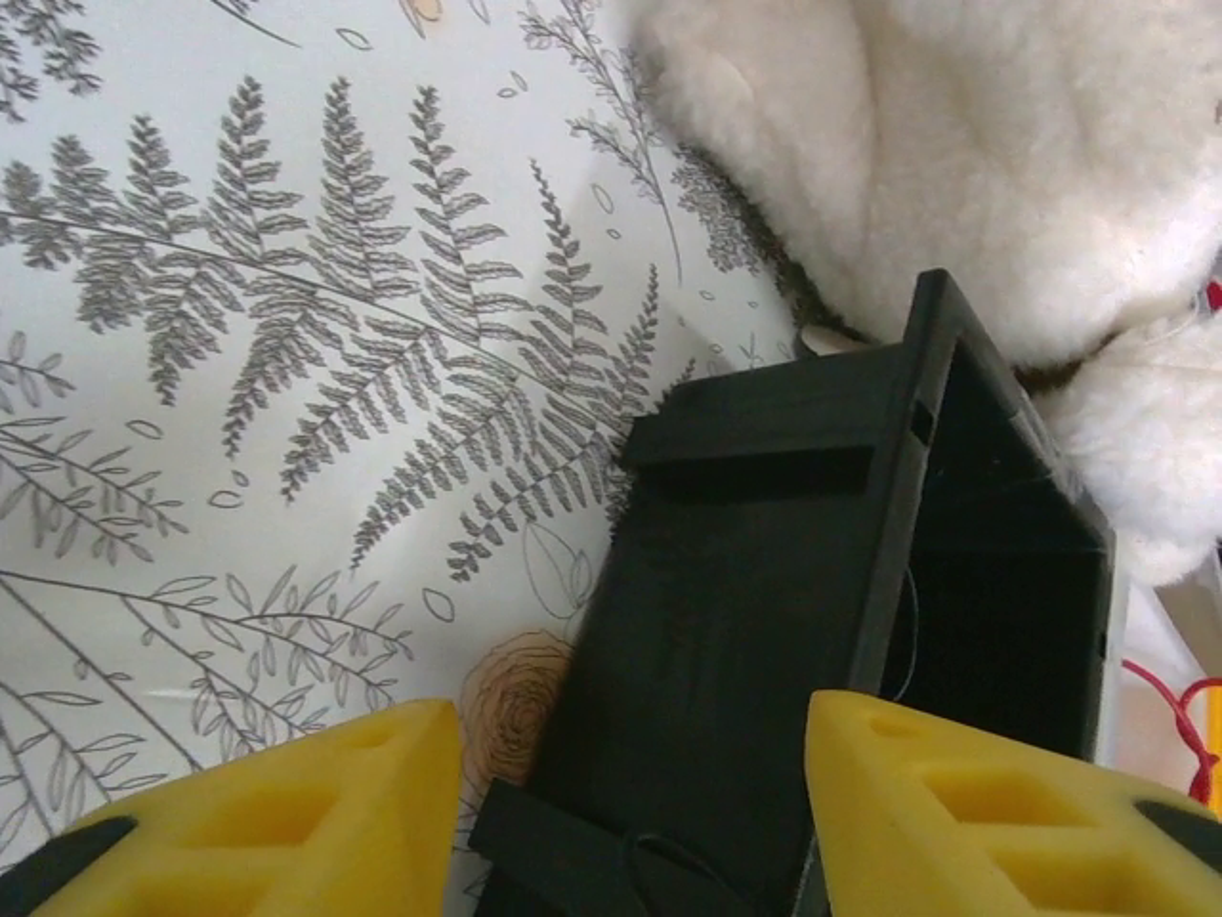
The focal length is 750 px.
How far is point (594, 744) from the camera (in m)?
0.153
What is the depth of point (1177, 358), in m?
0.175
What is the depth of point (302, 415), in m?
0.138
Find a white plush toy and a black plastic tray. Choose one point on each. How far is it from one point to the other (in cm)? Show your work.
White plush toy: at (1024, 148), depth: about 16.7 cm
Black plastic tray: at (842, 507), depth: about 13.7 cm
Offset across the image: about 9.4 cm
Depth offset = 16.7 - 13.7 = 3.0 cm
Distance = sqrt(offset across the image^2 + depth offset^2) = sqrt(9.4^2 + 3.0^2) = 9.9 cm
